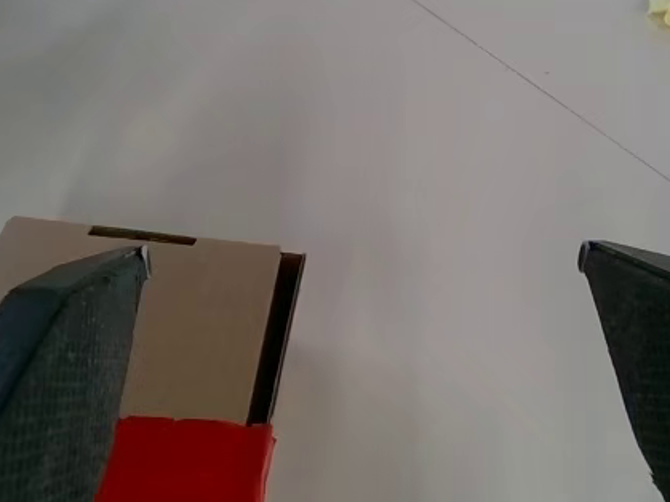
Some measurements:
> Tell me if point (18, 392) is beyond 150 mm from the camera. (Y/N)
N
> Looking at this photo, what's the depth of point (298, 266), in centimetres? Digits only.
20.1
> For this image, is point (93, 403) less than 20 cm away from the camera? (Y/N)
Y
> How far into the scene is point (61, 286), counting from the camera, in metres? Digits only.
0.077
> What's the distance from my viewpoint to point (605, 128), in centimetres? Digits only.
34.0
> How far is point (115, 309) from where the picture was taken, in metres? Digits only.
0.092
